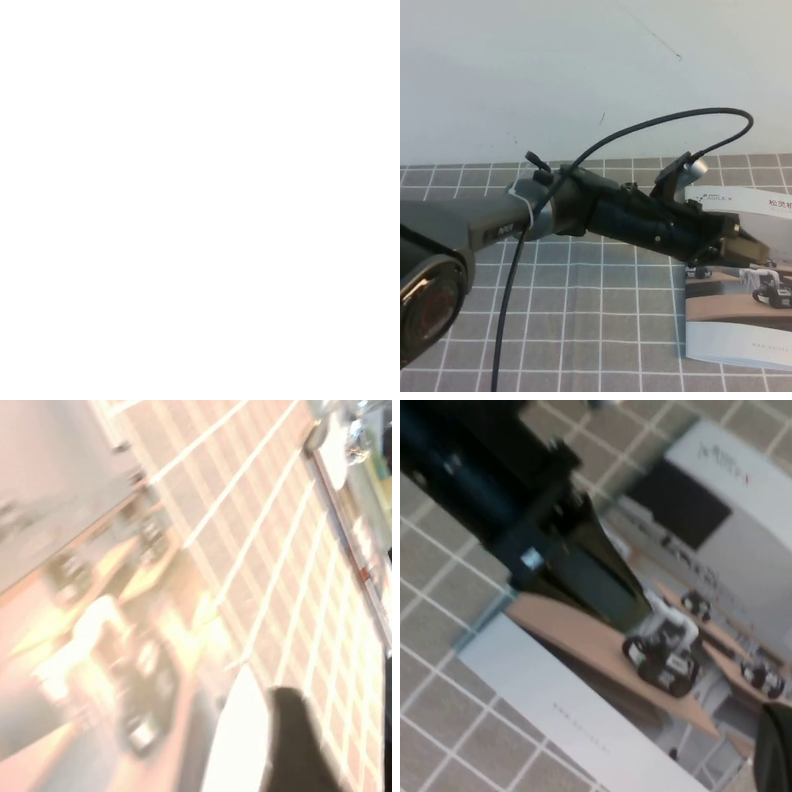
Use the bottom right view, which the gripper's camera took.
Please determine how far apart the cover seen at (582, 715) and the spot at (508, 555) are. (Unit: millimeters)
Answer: 168 mm
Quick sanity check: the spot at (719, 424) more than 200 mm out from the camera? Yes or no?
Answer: Yes
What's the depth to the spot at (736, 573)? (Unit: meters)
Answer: 0.391 m
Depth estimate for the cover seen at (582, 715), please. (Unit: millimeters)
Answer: 342 mm
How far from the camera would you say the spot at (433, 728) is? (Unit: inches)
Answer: 13.7 in
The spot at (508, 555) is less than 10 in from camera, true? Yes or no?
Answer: Yes
